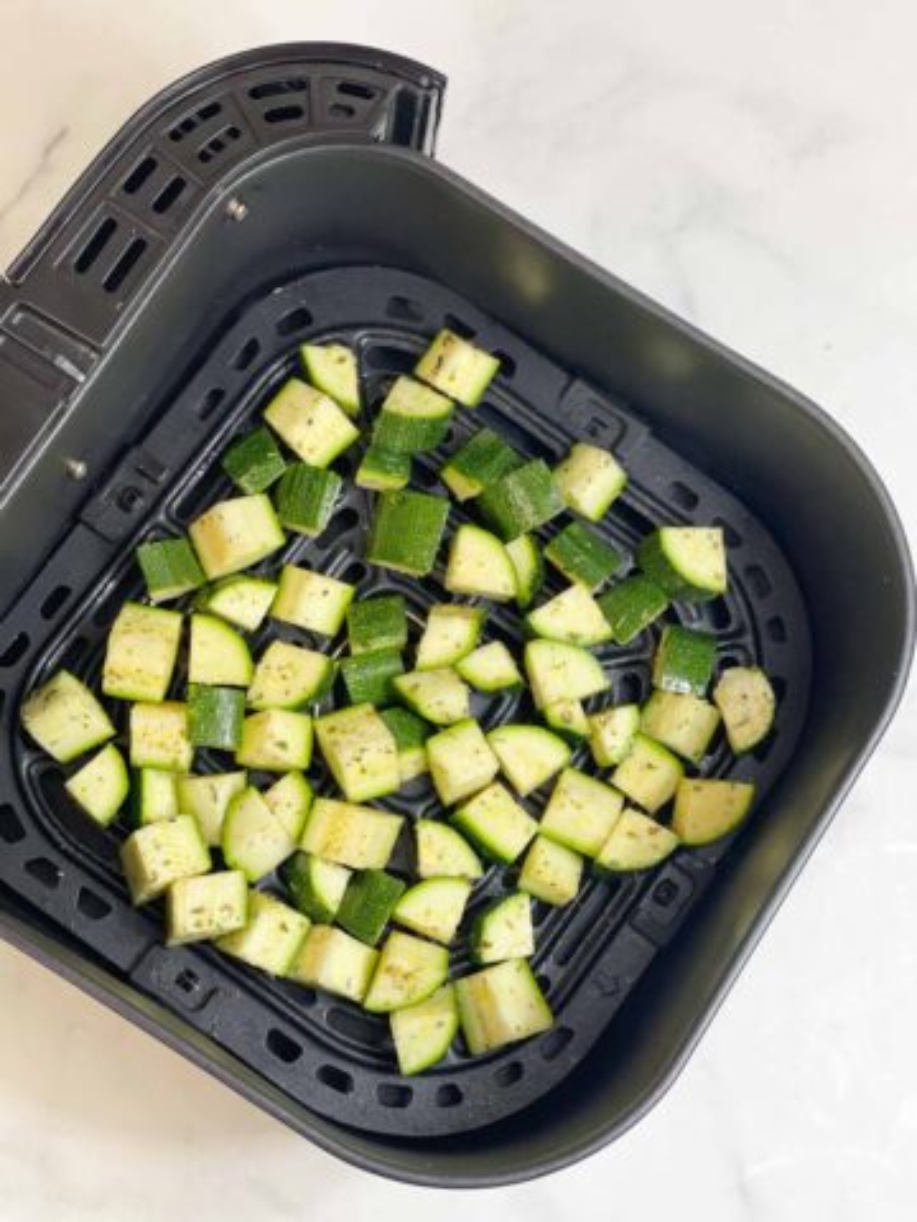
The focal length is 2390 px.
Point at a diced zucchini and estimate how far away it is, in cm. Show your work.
Position in the image: (141, 653)
Endpoints: (126, 698), (156, 607)
Span in the image = √((156 - 126)² + (698 - 607)²) = 96 px
Physical span ≈ 2.6 cm
Depth = focal length × physical span / span in the image = 2390 × 2.6 / 96 = 64.7 cm
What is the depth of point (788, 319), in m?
0.715
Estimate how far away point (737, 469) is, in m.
0.667
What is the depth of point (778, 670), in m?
0.668
